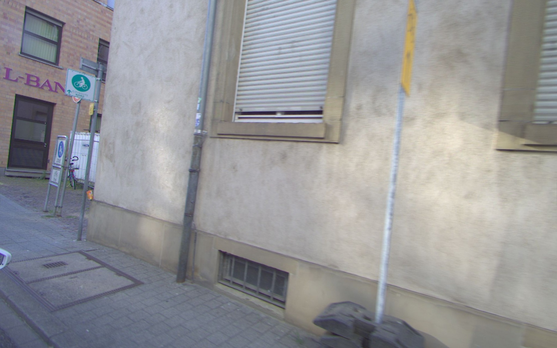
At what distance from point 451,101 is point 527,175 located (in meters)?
0.73

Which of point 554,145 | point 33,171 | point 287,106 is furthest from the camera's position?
point 33,171

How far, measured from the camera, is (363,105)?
261 cm

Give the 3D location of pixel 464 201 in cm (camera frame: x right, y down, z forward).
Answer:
(141, 14, 219)

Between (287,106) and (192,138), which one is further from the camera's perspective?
(192,138)

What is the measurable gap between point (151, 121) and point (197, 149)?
47.5 inches

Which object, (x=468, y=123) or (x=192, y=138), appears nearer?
(x=468, y=123)

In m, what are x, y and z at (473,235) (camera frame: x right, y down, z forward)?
(1.45, 0.39, 2.14)

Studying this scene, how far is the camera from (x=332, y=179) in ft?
8.98

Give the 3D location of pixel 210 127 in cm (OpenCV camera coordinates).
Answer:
(-87, -66, 359)

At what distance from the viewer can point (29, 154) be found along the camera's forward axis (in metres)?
13.4

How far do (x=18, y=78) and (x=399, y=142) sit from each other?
54.2ft

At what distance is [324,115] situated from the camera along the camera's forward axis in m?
2.86

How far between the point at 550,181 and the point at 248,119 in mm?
2855

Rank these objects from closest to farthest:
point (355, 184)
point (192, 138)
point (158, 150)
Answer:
point (355, 184) → point (192, 138) → point (158, 150)

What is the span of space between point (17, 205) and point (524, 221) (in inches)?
398

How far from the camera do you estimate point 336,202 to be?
269 centimetres

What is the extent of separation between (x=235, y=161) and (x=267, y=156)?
17.9 inches

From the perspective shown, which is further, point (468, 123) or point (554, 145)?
point (468, 123)

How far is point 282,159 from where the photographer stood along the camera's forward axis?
302 centimetres

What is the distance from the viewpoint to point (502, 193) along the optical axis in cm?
209

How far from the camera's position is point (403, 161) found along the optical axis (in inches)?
90.5

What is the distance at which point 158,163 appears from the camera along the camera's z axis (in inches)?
162
